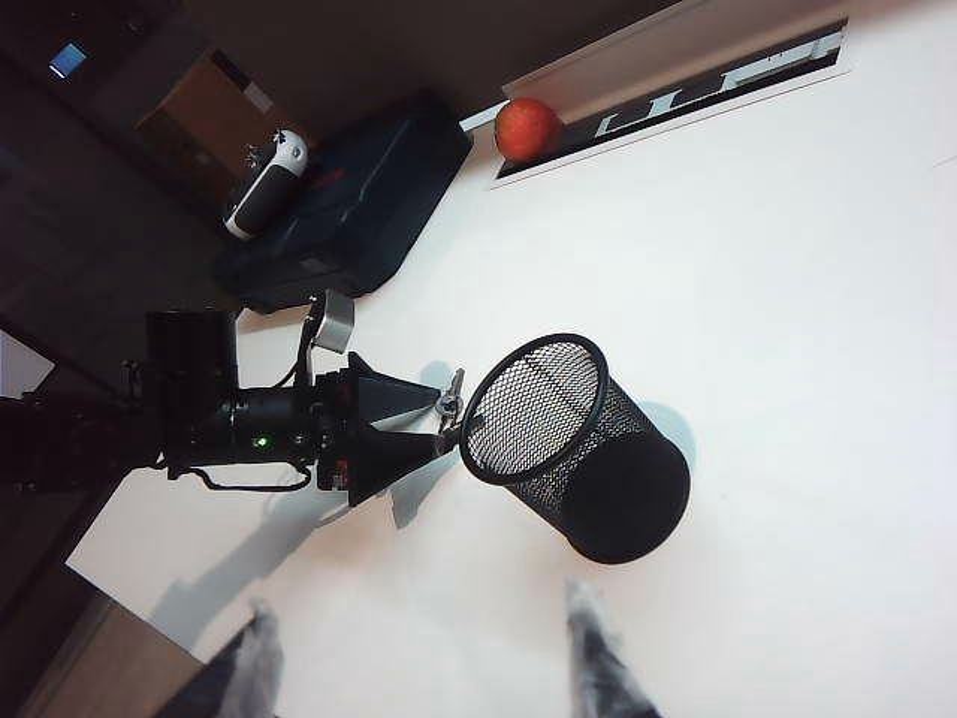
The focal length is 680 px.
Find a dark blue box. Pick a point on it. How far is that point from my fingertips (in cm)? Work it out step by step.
Where the fingertips would meet: at (423, 621), depth ≈ 9.6 cm
Dark blue box: at (353, 195), depth ≈ 78.6 cm
Forward = object depth − fingertip depth = 78.6 − 9.6 = 69.0 cm
Right of the fingertips ≈ -14.5 cm
Down from the fingertips ≈ -22.4 cm
Distance = √(forward² + right² + down²) = √(69.0² + (-14.5)² + (-22.4)²) = 74.0 cm
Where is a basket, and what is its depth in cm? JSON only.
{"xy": [576, 448], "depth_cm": 31.3}
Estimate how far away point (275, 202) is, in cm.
91.1
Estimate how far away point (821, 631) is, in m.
0.291
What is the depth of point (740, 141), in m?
0.536
